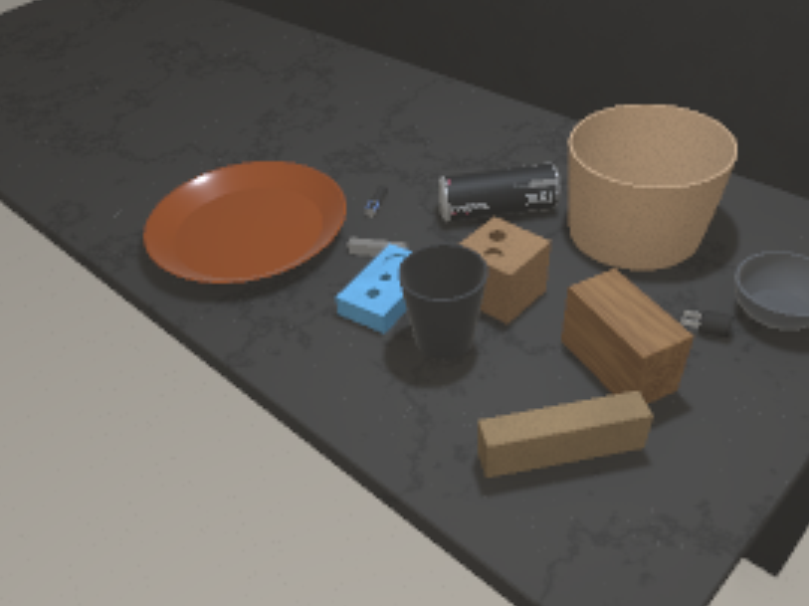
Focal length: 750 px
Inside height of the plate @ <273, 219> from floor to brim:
2 cm
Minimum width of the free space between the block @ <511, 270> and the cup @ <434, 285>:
2 cm
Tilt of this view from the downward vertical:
48°
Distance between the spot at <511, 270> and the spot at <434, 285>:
8 cm
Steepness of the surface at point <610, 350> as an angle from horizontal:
89°
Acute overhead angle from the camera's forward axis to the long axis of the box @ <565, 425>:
81°
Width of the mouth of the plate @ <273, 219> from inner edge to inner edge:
24 cm
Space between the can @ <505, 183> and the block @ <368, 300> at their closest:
8 cm
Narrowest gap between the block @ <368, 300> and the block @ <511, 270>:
3 cm
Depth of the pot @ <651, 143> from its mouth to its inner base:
10 cm
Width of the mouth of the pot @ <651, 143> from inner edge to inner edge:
16 cm
